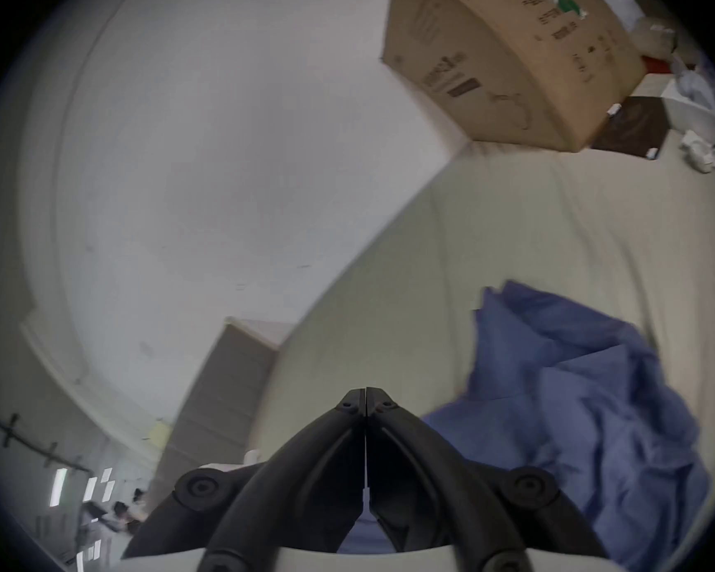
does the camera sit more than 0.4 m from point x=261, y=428 yes
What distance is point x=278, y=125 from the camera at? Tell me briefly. Approximately 0.781 m.
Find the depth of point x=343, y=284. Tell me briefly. Maybe 0.989 m.
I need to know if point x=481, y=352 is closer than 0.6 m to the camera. yes
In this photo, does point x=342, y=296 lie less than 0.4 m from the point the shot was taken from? no
